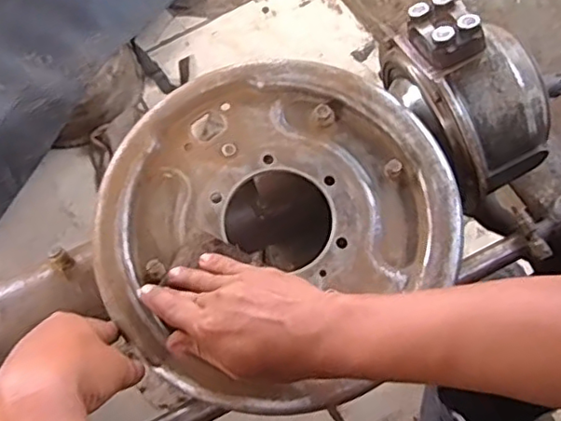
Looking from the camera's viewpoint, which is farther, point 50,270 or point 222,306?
point 50,270

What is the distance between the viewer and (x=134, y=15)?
0.940 meters

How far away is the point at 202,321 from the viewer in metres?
0.411

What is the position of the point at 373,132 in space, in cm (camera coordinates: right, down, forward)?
(8.3, -7.0, 52.8)

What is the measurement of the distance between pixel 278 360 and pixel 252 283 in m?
0.059

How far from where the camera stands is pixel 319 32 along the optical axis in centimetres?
102.3

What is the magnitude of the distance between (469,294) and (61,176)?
2.450 ft

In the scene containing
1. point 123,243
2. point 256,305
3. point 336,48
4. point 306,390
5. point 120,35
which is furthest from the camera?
point 336,48

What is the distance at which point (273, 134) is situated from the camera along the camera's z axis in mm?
529

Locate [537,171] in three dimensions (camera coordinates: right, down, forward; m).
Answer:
(0.380, -0.057, 0.867)

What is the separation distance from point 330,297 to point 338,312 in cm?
1.6

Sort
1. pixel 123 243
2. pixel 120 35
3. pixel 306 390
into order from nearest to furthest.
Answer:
pixel 306 390 → pixel 123 243 → pixel 120 35

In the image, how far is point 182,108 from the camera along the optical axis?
53.3 centimetres

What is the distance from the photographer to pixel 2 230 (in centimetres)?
91.0

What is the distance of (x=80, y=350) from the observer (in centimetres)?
35.6

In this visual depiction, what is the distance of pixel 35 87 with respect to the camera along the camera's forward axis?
851 millimetres

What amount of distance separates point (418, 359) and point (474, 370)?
0.033m

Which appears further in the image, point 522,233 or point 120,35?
point 120,35

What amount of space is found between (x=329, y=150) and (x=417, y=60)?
120 millimetres

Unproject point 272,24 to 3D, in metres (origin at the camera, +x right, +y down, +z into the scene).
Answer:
(-0.014, -0.324, 1.031)

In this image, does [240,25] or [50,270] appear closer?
[50,270]

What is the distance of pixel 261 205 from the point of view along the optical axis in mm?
543

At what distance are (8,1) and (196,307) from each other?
0.716 metres
